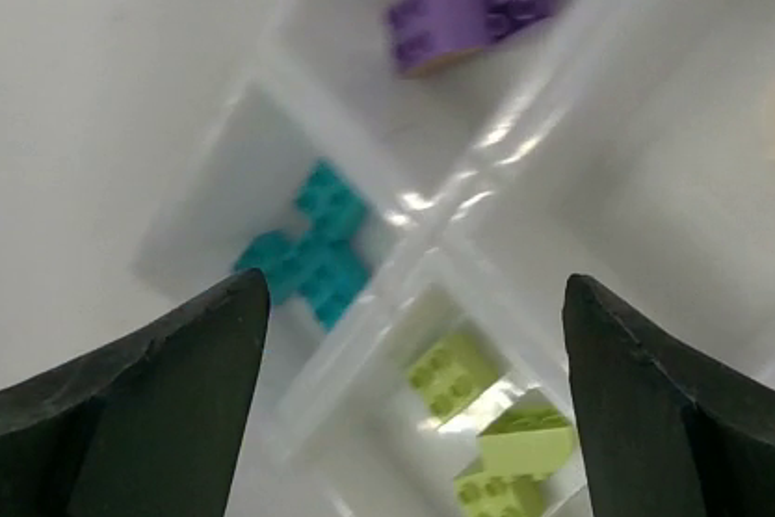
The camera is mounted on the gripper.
Is the lime green lego at (454, 372) less broad than 80 millimetres?
=> Yep
Tell me: right or left, which way does the lime green brick at (528, 441) have to move to be centred across the width of the photo?
=> Left
Imagine sliding the lime green lego at (454, 372) to where the lime green brick at (528, 441) is: how far left/right, up/down and forward/back does it go, by the camera's axes? In mm, please.
=> Right: 31 millimetres, down: 22 millimetres, back: 30 millimetres
